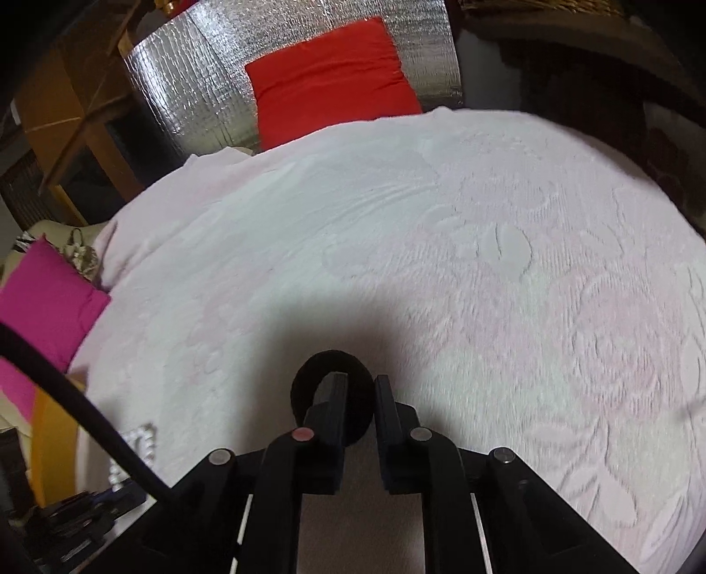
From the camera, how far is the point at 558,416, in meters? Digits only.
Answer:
0.105
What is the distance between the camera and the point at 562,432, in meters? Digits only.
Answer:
0.099
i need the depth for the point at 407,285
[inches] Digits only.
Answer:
7.0
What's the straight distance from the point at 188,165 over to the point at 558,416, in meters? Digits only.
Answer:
0.688
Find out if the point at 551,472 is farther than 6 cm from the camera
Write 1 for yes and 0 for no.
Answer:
1
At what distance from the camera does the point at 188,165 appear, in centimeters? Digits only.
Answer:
44.2
